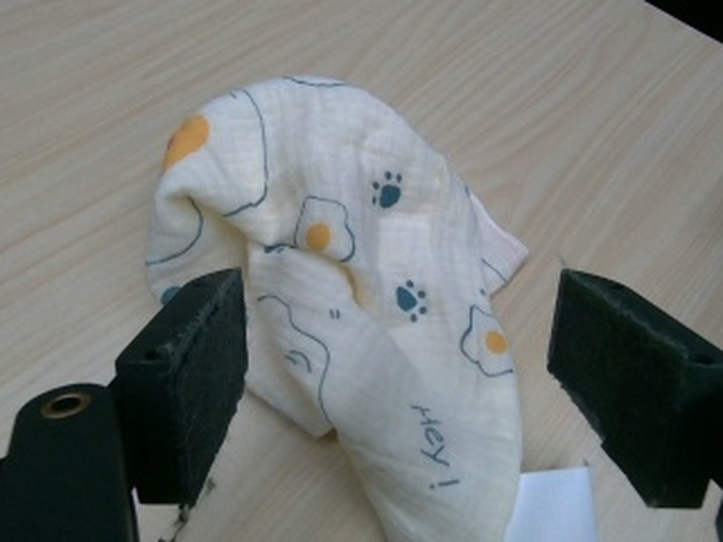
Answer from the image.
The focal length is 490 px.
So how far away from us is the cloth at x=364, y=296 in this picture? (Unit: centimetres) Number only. 17.4
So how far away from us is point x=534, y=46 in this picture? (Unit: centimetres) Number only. 31.6
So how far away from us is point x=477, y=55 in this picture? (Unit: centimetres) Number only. 30.7
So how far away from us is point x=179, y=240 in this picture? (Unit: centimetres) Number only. 17.2
